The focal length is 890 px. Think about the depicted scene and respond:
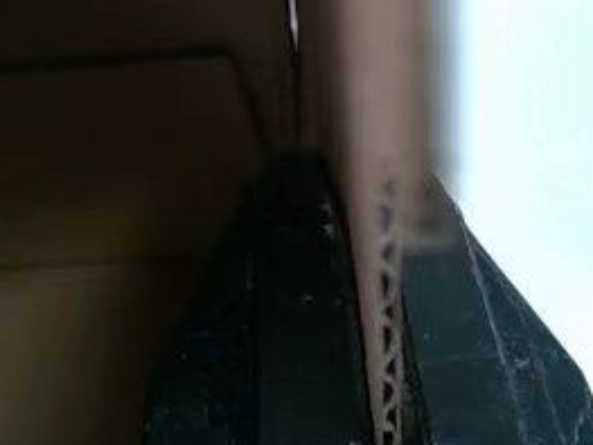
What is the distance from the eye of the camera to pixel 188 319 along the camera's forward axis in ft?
0.229

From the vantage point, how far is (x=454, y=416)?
0.208 feet

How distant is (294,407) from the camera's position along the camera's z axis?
63 millimetres

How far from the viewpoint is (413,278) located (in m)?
0.071

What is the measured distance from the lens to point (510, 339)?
6.9 cm

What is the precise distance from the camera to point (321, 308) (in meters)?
0.069

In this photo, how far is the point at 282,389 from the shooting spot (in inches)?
2.53

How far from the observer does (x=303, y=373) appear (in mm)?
65
